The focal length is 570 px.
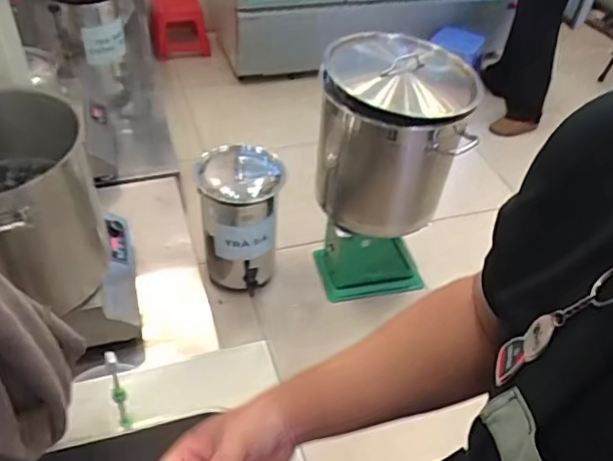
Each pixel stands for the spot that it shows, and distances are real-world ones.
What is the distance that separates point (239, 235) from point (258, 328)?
409 mm

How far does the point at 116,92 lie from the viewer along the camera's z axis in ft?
7.605

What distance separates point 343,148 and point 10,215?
899 millimetres

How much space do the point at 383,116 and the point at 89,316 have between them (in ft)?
2.854

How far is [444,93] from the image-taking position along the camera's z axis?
155.3 centimetres

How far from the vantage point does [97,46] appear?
234.7cm

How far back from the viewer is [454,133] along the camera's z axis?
1.445 metres

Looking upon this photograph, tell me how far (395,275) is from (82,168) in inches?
41.55

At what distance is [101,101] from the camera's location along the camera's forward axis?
2223mm

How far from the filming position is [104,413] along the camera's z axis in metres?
0.781

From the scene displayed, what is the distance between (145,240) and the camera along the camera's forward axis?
1759 millimetres

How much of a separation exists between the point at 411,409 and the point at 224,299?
4.586 feet

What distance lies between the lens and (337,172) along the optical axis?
169.7cm

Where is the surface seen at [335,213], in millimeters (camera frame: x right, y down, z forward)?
(86, -50, 1735)

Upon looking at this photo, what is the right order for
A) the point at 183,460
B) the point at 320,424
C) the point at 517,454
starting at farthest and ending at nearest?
the point at 320,424
the point at 183,460
the point at 517,454

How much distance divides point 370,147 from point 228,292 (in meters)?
0.671

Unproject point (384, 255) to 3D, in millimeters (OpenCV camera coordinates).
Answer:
(256, 81, 1891)

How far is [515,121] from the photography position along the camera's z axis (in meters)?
2.692

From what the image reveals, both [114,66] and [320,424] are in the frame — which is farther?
[114,66]

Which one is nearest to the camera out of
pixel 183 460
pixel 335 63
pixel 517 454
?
pixel 517 454

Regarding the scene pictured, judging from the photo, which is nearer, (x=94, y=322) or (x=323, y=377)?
(x=323, y=377)

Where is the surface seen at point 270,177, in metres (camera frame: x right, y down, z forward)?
(-0.110, -0.162, 1.767)

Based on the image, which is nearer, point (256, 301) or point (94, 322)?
point (94, 322)
